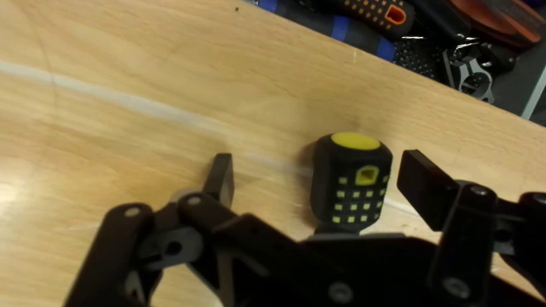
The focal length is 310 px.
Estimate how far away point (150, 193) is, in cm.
17.0
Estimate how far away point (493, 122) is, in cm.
18.7
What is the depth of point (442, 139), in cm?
18.6
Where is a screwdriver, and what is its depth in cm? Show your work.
Position in the image: (352, 188)
Endpoints: (312, 180), (387, 186)
Span in the image = √((387 - 312)² + (186 - 180)²) = 75 px
True span ≈ 3.8 cm
Distance from the camera = focal length · true span / span in the image = 310 · 3.8 / 75 = 15.7 cm
